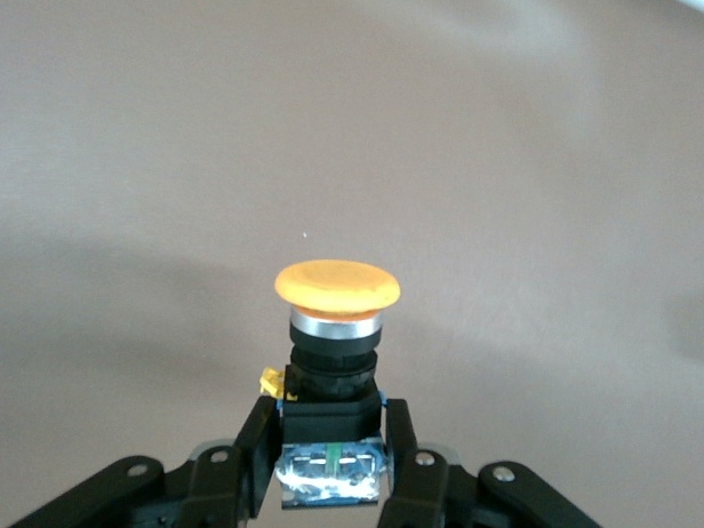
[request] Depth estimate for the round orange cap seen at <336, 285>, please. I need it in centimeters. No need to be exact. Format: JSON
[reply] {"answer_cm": 13}
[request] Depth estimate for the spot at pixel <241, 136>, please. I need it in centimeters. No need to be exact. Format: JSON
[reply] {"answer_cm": 31}
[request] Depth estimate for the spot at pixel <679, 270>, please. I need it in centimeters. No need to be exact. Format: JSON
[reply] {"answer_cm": 37}
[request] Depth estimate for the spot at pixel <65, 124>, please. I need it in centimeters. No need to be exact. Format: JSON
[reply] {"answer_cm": 30}
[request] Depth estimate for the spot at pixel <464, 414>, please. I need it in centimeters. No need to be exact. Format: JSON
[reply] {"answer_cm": 33}
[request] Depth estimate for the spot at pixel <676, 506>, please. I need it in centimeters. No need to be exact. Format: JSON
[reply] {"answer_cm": 36}
